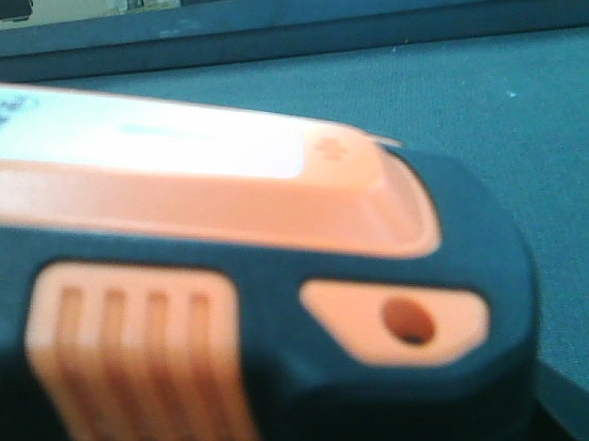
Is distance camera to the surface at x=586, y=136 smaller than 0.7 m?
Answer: yes
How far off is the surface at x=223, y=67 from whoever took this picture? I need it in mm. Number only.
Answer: 694
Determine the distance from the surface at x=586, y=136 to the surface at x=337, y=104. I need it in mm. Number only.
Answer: 226
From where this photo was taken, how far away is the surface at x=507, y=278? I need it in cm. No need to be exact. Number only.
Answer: 6
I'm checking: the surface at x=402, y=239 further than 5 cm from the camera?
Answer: yes
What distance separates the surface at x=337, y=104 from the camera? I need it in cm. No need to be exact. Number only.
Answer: 54
